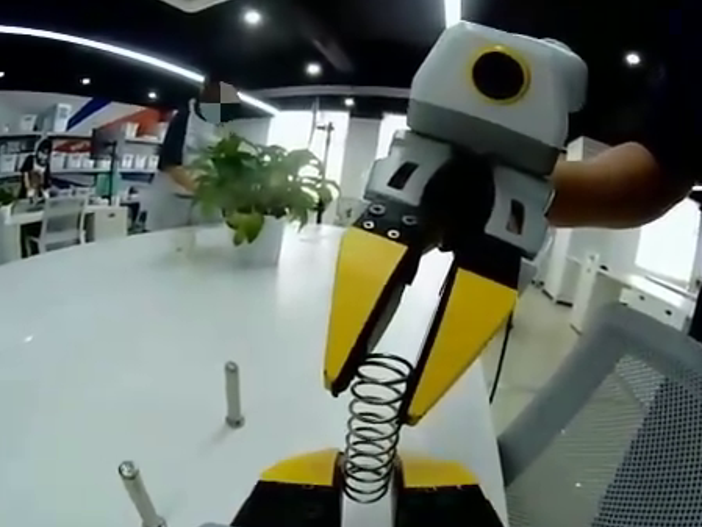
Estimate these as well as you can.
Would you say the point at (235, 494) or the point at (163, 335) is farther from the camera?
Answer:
I think the point at (163, 335).
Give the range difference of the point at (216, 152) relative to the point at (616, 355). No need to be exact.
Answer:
Something like 57cm.
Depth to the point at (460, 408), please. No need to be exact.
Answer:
Roughly 30cm.
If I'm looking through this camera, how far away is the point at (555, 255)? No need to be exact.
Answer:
Roughly 424cm.
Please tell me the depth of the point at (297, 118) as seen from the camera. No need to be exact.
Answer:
I'd say 537cm.
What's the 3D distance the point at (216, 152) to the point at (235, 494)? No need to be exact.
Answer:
~79cm
